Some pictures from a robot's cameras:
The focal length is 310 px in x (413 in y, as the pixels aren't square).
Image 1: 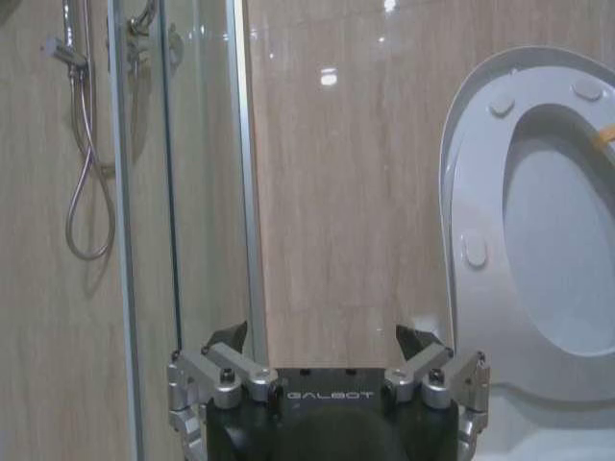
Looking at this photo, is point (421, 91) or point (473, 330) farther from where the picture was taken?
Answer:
point (421, 91)
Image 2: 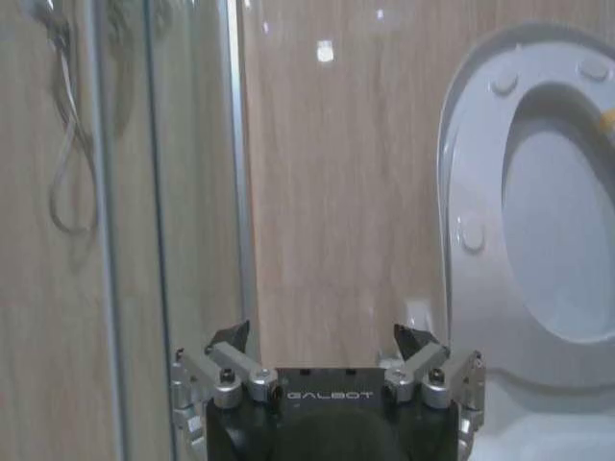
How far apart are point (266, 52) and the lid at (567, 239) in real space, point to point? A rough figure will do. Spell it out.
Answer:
seventy-five centimetres
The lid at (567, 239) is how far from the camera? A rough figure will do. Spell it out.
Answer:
fifty-three centimetres
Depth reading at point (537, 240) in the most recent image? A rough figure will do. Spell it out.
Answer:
fifty-three centimetres
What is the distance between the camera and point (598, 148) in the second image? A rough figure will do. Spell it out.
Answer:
fifty-three centimetres
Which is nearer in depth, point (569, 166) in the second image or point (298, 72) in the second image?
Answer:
point (569, 166) in the second image
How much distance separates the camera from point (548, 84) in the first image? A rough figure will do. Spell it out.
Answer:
fifty-six centimetres
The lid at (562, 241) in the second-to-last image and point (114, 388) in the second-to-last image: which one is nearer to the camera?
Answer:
the lid at (562, 241) in the second-to-last image
